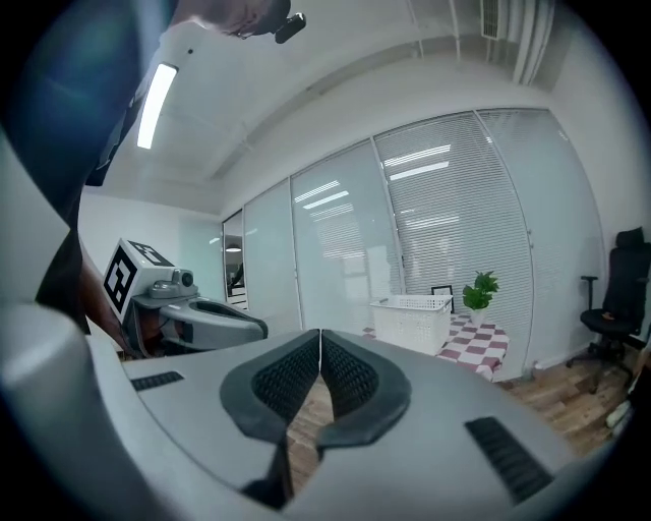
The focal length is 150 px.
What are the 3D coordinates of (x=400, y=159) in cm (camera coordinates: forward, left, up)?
(118.3, -69.6, 89.6)

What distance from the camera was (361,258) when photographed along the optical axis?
4.490 ft

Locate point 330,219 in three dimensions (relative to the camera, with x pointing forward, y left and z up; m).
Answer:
(1.550, -0.061, 0.390)

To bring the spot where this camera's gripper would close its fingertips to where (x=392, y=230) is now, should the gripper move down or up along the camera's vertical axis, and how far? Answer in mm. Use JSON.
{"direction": "up", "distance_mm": 280}

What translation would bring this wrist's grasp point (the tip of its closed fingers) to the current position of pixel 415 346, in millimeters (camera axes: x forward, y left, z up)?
(446, -401, -333)

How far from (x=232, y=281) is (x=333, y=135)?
313.2cm

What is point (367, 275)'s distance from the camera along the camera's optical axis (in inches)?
52.54

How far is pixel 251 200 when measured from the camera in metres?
2.311

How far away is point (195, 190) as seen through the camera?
2564 mm

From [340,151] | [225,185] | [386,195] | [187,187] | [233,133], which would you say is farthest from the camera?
[225,185]

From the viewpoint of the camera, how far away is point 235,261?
9.776 ft

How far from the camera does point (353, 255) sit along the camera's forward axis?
4.627ft

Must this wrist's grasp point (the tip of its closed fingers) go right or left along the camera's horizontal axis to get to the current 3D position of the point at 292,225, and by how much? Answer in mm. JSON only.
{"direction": "left", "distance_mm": 375}

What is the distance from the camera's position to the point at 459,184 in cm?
92.9

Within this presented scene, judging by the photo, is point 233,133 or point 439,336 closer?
point 439,336

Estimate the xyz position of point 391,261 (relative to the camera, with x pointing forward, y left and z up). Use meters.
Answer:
(1.233, -0.563, -0.032)

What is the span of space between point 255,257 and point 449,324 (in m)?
2.298

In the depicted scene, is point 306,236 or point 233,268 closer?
point 306,236

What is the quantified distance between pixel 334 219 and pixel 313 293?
2.668ft

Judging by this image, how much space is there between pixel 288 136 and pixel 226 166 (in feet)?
5.811

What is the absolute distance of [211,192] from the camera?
2842 millimetres

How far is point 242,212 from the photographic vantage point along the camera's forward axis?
2.433 meters

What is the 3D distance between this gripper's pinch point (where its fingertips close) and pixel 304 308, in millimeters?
1685

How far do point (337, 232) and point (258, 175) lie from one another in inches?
69.85

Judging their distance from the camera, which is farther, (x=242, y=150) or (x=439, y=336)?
(x=242, y=150)

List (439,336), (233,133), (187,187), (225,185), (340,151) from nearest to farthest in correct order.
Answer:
(439,336) → (340,151) → (233,133) → (187,187) → (225,185)

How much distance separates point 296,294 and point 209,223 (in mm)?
2588
